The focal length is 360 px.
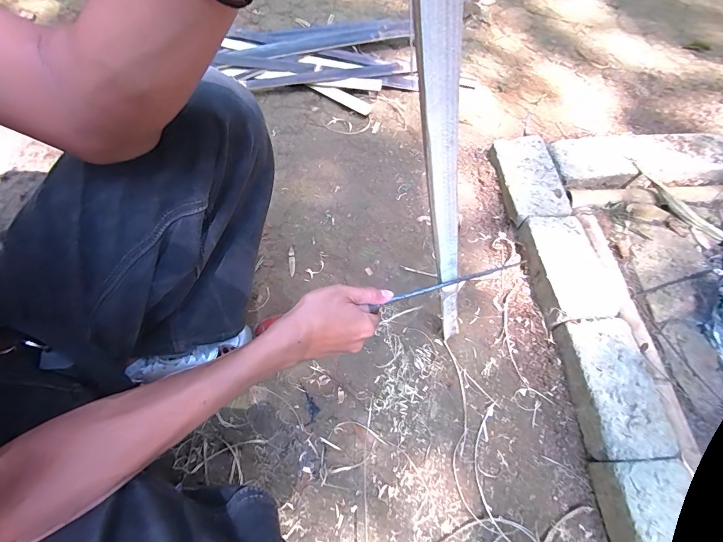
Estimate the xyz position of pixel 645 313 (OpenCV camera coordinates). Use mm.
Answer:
(500, 75, 630)

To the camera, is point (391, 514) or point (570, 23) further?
point (570, 23)

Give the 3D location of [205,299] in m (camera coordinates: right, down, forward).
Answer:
(-0.203, 0.037, 0.464)

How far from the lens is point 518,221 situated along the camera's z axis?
0.712 meters

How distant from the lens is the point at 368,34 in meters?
0.991

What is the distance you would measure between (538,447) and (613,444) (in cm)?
10.4

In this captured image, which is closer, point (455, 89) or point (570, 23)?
point (455, 89)

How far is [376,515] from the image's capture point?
52.2 centimetres

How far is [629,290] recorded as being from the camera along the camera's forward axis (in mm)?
649

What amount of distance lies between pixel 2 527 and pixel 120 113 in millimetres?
277

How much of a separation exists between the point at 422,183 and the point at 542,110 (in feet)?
1.410

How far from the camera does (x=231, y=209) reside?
0.358 m

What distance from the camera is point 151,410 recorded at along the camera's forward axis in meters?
0.285

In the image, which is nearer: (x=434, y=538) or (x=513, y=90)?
(x=434, y=538)

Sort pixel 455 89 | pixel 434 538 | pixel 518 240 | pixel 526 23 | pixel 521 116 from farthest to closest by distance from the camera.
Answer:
pixel 526 23 > pixel 521 116 > pixel 518 240 > pixel 434 538 > pixel 455 89

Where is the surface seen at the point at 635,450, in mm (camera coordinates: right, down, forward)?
(388, 255, 507)

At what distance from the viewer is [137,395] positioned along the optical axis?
29.4cm

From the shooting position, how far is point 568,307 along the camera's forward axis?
0.606 meters

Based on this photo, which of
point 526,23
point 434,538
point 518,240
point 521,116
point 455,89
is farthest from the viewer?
point 526,23

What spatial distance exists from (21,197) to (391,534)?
0.721m

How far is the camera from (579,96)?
3.215 ft

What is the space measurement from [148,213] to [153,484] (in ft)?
0.728

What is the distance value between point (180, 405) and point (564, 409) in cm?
57.9
